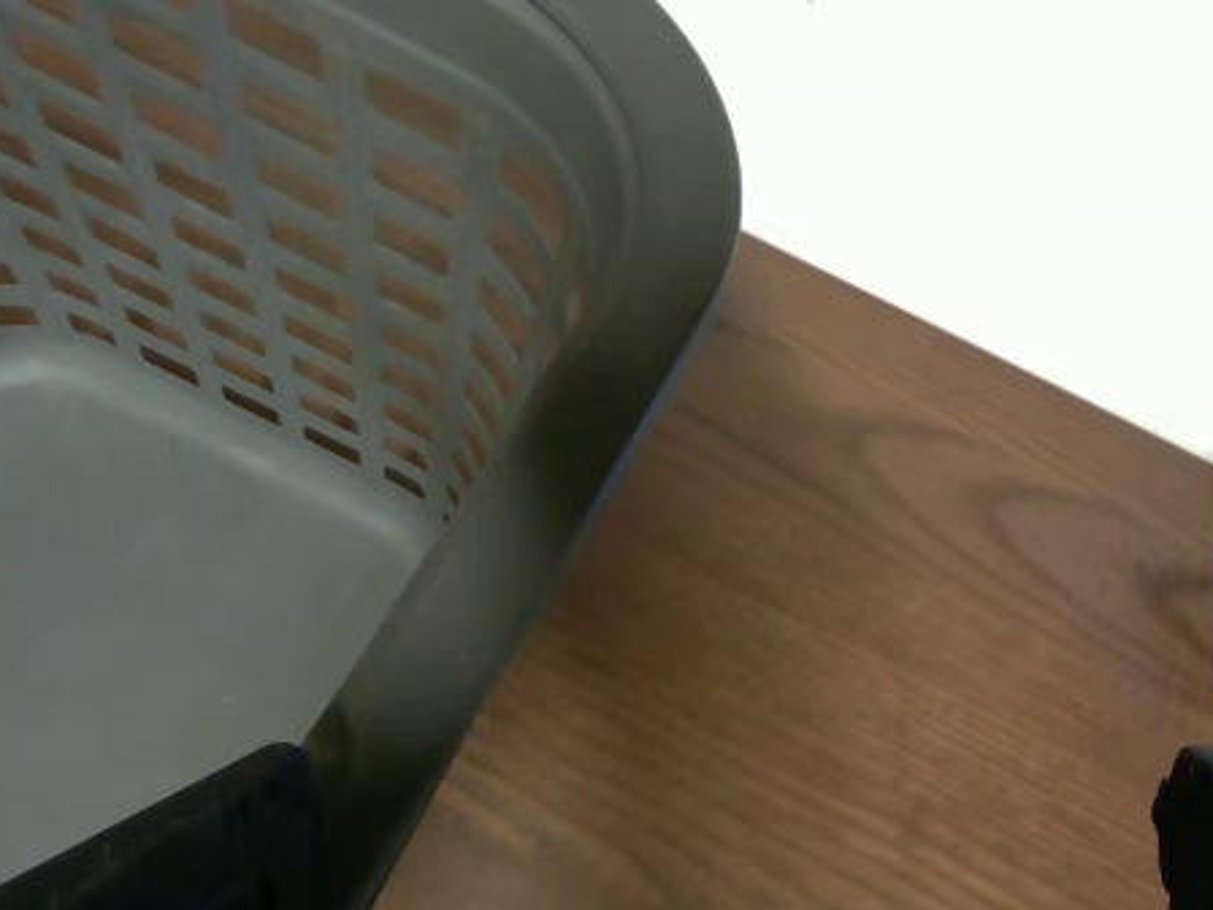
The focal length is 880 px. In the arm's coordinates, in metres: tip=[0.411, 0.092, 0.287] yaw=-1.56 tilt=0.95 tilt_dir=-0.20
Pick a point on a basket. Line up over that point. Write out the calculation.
Basket: pixel (296, 245)
Spot straight below the gripper: (512, 889)
Error right in the image ≈ -0.094 m
Error up in the image ≈ 0.168 m
Image right, in the arm's axes = (cos(yaw), sin(yaw)) = (cos(-1.56), sin(-1.56)) = (0.011, -1.000)
Image up, in the arm's axes = (-sin(yaw), cos(yaw)) = (1.000, 0.011)
Move = error right × image right + error up × image up = -0.094 × (0.011, -1.000) + 0.168 × (1.000, 0.011) = (0.167, 0.096) m
Goal = tip + move = (0.411, 0.092) + (0.167, 0.096) = (0.578, 0.188) m
Distance to move = √(0.167² + 0.096²) = 0.193 m
Already lined up (within 0.02 m)? 0.193 ≥ 0.02, so no
